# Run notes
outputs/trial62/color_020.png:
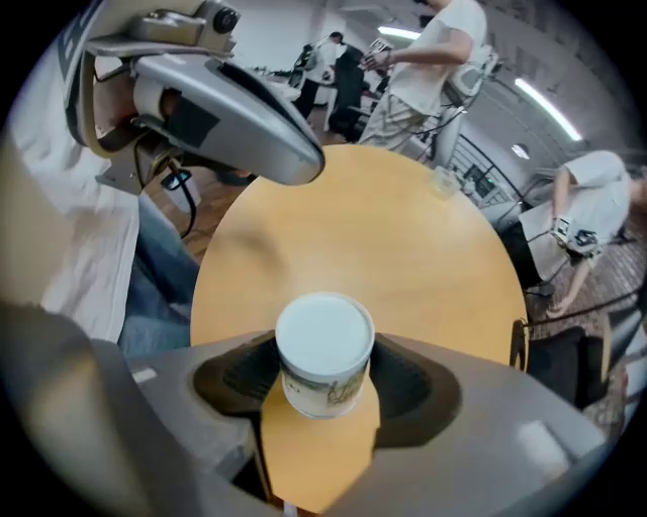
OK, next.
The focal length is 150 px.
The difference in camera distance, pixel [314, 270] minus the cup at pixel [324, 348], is 13.4 centimeters.
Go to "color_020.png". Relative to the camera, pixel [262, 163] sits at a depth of 6.6 centimeters.
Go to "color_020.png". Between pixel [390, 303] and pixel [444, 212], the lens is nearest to pixel [390, 303].
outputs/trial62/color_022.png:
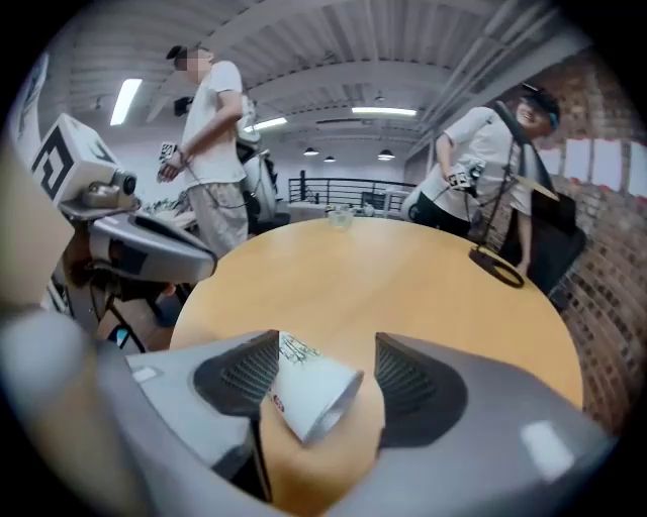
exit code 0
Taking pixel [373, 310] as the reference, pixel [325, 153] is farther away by 386.7 centimeters.
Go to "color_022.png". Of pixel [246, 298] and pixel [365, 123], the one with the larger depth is pixel [365, 123].
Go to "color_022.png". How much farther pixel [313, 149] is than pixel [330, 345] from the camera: 385.6 centimeters.
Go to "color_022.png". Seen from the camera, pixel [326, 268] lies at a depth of 34.6 centimeters.
